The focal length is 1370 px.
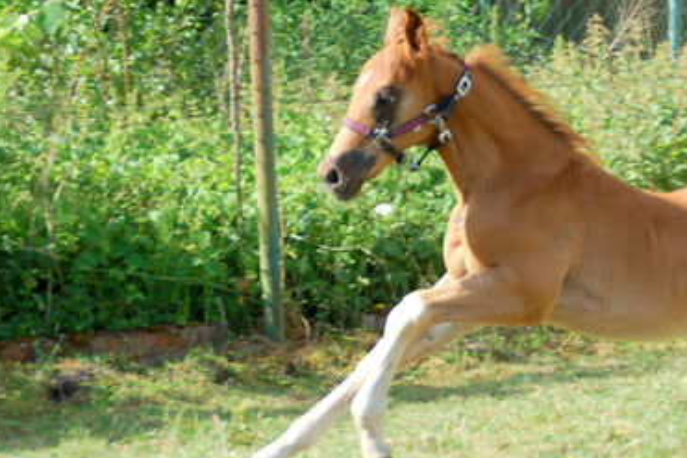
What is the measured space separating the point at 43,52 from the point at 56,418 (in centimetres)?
261

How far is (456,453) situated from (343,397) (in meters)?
1.42

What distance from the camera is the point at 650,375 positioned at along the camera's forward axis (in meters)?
6.87

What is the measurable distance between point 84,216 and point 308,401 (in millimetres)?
1564

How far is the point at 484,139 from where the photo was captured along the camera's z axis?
15.6ft

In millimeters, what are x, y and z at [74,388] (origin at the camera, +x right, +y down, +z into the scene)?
(-1250, 741, 6492)

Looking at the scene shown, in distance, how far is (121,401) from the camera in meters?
6.40

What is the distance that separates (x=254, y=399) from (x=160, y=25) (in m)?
2.96

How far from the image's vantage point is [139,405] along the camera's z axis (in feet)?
21.0

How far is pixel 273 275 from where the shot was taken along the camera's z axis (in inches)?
281

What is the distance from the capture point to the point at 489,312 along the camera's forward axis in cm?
450

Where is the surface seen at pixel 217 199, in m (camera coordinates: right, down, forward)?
(-0.68, -0.16, 7.42)

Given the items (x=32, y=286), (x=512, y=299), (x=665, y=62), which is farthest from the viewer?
(x=665, y=62)

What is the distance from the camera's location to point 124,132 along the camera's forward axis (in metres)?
7.69

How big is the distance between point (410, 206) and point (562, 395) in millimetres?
1725

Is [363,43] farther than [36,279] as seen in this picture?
Yes

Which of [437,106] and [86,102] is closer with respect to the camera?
[437,106]

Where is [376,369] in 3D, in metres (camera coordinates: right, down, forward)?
(0.10, 0.44, 4.27)

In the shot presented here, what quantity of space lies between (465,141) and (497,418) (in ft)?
5.85

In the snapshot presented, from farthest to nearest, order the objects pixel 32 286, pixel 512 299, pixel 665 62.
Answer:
pixel 665 62
pixel 32 286
pixel 512 299

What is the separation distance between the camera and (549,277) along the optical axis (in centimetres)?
461

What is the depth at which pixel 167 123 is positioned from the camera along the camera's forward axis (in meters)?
8.14

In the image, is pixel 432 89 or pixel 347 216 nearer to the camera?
pixel 432 89
